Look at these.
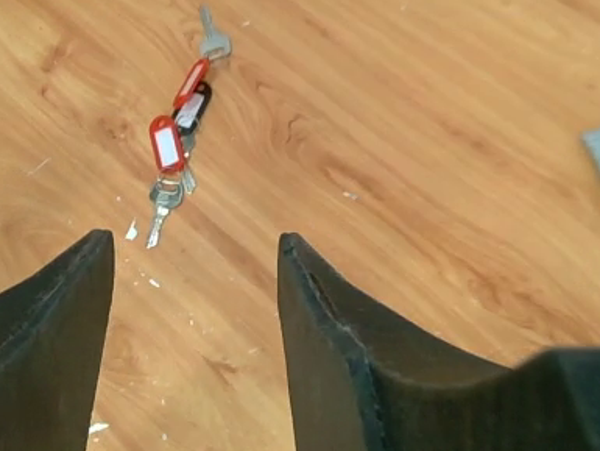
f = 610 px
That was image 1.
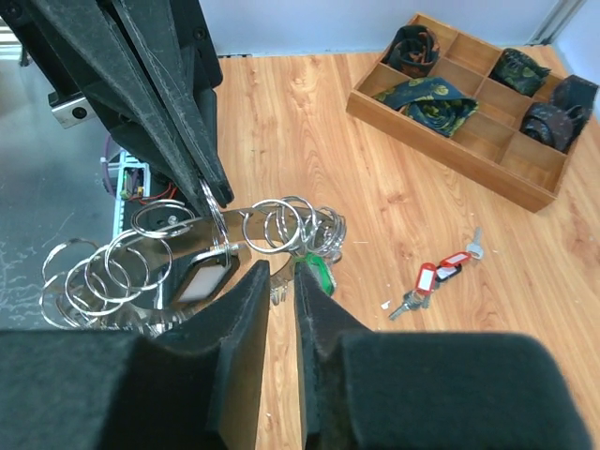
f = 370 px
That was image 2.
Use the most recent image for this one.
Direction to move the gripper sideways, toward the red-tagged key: right.
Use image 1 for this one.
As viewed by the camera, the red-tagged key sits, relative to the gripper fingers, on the left.
